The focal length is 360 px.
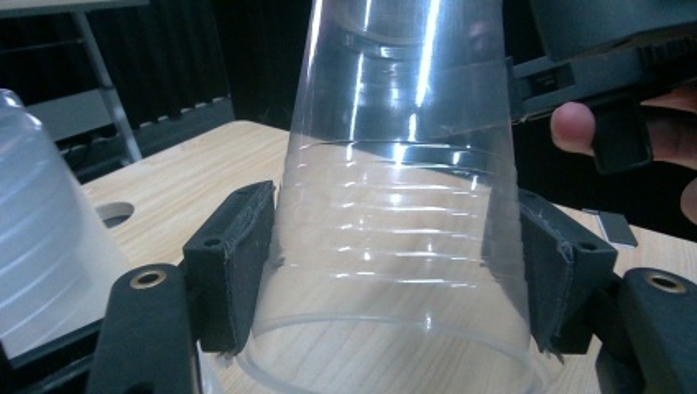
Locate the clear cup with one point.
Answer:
(403,204)

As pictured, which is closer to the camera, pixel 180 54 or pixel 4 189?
pixel 4 189

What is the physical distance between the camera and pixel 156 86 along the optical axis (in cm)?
205.8

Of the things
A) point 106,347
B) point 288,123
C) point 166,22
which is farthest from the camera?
point 166,22

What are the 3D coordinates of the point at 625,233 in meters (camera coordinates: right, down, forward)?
(0.242, 0.032, 0.309)

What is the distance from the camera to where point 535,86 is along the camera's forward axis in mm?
132

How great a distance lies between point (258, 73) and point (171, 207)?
1.15 meters

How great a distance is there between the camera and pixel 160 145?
1913mm

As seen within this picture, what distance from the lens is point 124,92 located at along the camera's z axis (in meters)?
1.94

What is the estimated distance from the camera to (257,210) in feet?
0.29

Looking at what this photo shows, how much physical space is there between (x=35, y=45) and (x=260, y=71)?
103.0 cm

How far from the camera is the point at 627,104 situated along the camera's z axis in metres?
0.13

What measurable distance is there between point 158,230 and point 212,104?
2.30 meters

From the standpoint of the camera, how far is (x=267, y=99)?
1432 millimetres

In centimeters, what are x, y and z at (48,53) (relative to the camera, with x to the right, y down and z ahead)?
(-130.3, -62.7, 153.9)

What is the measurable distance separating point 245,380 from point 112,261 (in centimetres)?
16.6

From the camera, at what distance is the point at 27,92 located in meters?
1.50

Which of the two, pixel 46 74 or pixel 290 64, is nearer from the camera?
pixel 290 64
